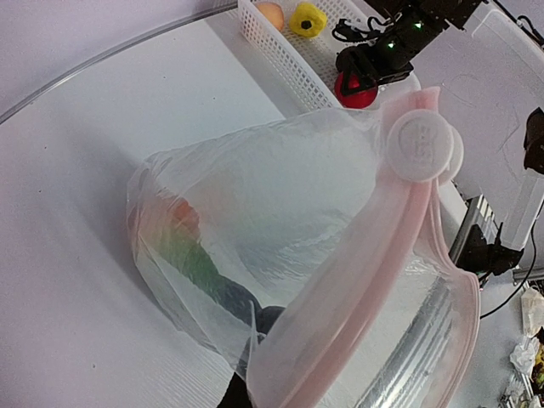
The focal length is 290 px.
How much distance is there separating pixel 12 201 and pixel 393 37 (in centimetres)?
58.5

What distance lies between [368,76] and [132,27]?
1.342 feet

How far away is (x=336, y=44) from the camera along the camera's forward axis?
56.4 cm

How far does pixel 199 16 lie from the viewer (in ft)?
1.60

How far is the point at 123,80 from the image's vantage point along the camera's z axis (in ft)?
1.30

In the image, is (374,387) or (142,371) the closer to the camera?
(142,371)

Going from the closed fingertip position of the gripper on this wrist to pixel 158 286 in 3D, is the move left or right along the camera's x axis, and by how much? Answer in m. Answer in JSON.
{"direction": "left", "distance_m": 0.129}

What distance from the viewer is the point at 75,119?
354 millimetres

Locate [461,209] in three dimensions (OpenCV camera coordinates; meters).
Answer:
(0.484, 0.026, 0.597)

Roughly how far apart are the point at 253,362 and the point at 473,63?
664mm

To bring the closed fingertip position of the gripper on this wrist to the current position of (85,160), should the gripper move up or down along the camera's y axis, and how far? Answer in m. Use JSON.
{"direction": "up", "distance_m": 0.107}

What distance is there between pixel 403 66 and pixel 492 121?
0.31 m

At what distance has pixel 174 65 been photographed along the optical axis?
0.43 m

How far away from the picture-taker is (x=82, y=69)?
1.245ft

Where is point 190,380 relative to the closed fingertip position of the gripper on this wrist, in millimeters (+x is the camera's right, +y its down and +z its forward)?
(-95, 182, 224)

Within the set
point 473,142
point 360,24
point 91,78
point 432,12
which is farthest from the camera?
point 473,142

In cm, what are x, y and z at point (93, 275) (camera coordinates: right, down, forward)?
(-21.6, 9.7, 31.3)

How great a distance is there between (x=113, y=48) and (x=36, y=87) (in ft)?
0.49

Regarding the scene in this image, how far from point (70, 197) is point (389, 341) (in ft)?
1.80

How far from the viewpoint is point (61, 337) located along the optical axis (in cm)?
27.4

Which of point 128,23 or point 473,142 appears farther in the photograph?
point 473,142

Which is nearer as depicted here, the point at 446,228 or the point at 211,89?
the point at 211,89

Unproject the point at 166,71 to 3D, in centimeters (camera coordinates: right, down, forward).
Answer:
(-16.1, -20.9, 42.6)

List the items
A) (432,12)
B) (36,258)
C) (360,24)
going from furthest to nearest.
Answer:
(360,24)
(36,258)
(432,12)

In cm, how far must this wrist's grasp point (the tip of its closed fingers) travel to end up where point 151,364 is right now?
30.1

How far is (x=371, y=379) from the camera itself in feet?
1.31

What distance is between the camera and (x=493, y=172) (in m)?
0.55
